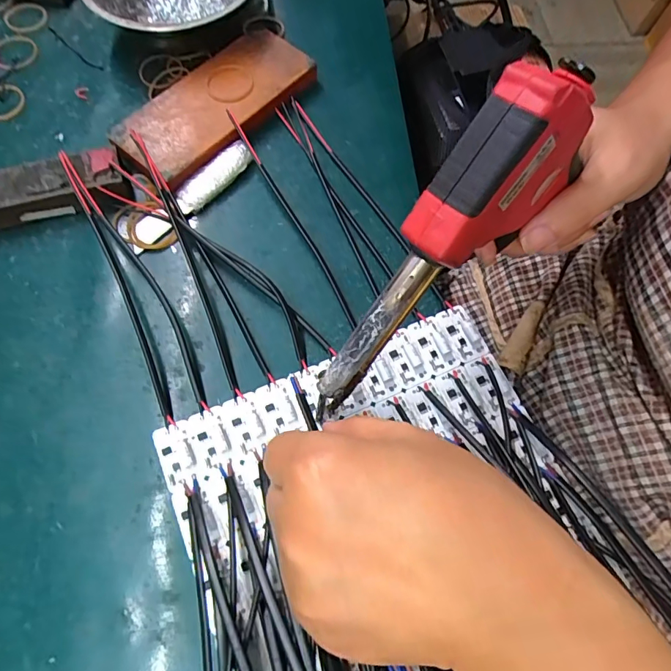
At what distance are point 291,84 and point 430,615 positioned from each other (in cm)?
33.3

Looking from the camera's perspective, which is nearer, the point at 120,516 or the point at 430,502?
the point at 430,502

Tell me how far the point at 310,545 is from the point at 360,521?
1.8 centimetres

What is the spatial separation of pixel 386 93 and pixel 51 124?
24.7 centimetres

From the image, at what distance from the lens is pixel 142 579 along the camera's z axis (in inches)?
8.73

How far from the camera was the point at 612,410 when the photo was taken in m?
0.275

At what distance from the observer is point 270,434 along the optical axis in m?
0.249

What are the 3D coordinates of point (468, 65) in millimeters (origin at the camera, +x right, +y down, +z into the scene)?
(176, -358, 592)

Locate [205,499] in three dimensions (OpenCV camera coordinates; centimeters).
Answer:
(-6.9, 8.7, 23.5)

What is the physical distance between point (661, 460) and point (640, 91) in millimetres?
213

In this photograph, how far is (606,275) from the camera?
0.321 metres

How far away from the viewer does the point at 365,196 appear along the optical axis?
1.021 ft

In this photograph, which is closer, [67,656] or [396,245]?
[67,656]

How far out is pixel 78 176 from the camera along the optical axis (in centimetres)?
28.2

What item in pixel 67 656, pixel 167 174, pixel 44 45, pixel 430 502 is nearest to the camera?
pixel 430 502

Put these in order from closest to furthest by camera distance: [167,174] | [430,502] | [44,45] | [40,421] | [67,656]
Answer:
1. [430,502]
2. [67,656]
3. [40,421]
4. [167,174]
5. [44,45]

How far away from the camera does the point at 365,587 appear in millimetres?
143

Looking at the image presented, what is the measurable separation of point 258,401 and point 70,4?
14.28 inches

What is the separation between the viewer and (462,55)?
60.2cm

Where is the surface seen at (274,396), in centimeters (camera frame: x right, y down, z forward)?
(-3.5, 3.5, 25.7)

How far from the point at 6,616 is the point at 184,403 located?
12.6 cm

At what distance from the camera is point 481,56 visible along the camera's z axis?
594mm

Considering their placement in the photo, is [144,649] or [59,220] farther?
[59,220]
